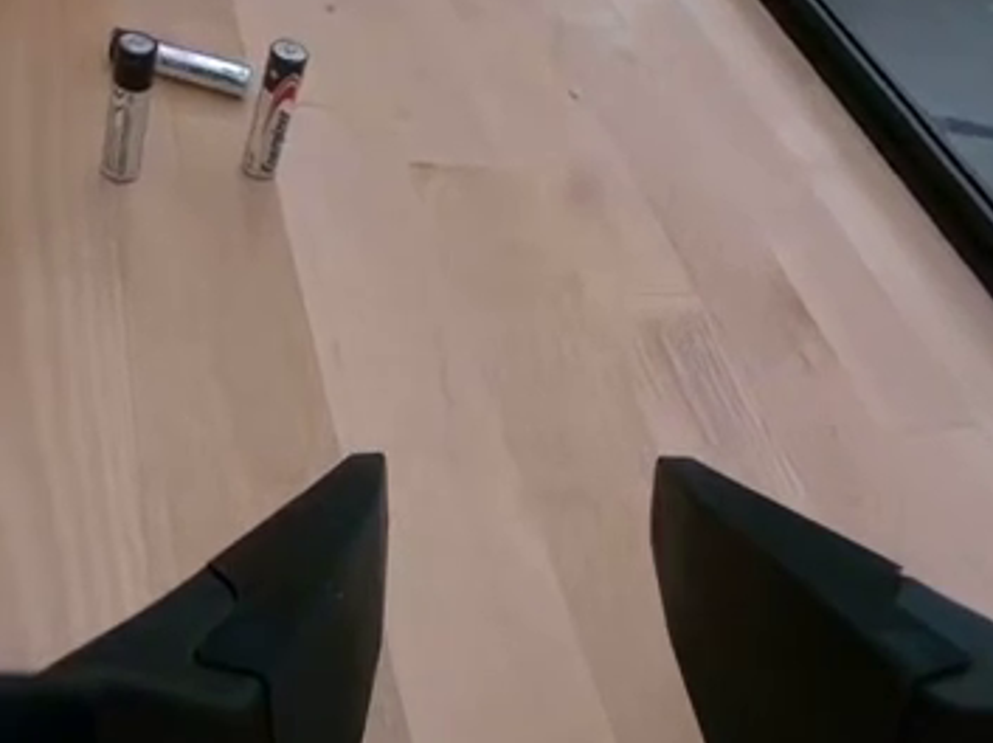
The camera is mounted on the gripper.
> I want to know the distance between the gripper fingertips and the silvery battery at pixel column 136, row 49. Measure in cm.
approx. 15.6 cm
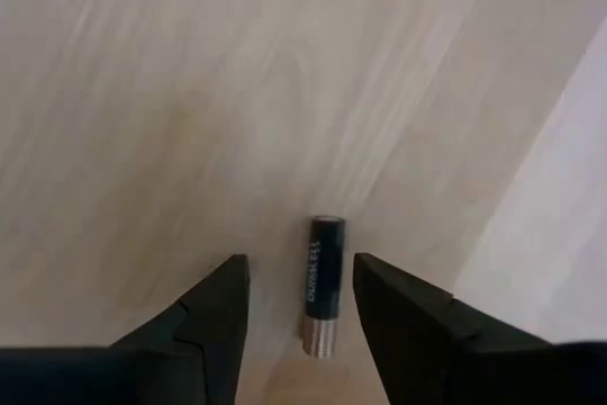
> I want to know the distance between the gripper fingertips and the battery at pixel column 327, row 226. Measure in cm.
approx. 1.9 cm
